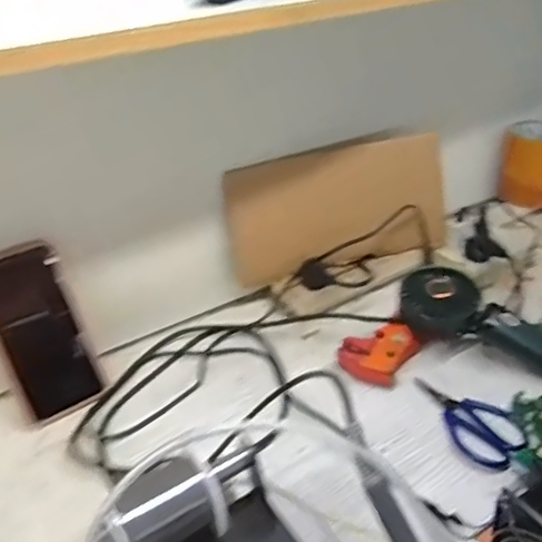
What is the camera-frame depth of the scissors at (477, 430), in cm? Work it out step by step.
Edge pixels: (415, 384), (518, 423)
Real size parallel to the image plane ≈ 10.5 cm
Apparent size = sqrt((518 - 415)^2 + (423 - 384)^2) = 110 px
Focal length ≈ 640 px
Depth = focal length * real size / apparent size = 640 * 10.5 / 110 = 61.1 cm
